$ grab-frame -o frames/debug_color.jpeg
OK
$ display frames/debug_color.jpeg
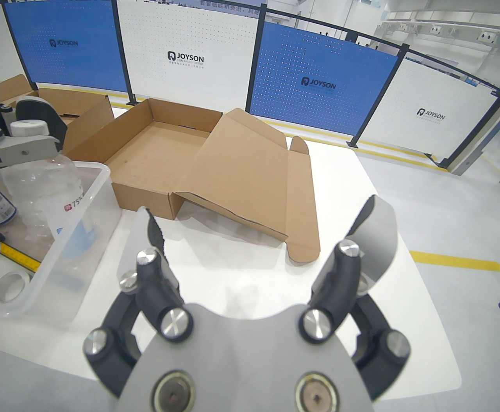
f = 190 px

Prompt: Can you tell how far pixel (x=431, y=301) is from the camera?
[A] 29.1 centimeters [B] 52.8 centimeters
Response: [A]

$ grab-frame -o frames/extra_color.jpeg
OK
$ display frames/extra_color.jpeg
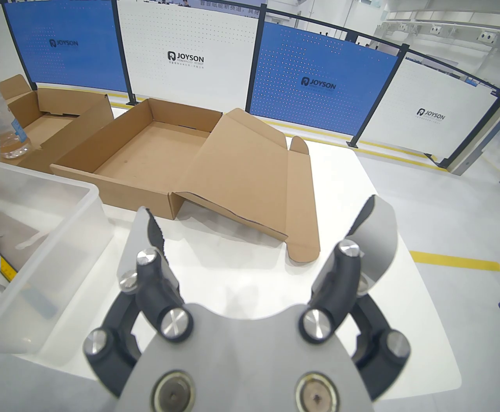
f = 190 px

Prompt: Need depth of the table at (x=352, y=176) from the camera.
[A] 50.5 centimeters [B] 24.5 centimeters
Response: [A]

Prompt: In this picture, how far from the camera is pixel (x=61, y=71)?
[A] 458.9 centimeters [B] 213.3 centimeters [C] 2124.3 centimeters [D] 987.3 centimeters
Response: [B]

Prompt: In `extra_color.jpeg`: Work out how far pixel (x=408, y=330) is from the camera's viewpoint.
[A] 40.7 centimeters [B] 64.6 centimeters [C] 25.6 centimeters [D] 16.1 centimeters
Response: [C]

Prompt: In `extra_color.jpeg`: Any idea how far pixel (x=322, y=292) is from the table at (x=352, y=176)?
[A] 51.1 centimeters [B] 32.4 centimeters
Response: [A]

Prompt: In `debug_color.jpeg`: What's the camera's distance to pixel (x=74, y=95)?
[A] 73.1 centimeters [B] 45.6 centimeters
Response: [B]

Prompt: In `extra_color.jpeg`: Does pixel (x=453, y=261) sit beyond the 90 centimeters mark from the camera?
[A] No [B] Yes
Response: [B]

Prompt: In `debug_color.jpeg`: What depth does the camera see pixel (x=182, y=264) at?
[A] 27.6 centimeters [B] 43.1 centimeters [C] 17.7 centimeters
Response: [A]

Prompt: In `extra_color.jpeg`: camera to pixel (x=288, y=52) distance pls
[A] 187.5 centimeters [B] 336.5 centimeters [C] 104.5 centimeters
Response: [A]

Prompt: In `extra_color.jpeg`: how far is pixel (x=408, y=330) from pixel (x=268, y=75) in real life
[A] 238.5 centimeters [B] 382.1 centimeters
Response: [A]

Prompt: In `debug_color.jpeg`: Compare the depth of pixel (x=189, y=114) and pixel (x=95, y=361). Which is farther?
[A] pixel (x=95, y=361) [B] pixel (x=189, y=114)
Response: [B]

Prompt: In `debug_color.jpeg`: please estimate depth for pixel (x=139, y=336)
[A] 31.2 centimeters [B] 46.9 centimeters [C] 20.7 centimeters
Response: [C]

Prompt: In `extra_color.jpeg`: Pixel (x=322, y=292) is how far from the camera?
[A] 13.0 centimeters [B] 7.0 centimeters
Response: [B]

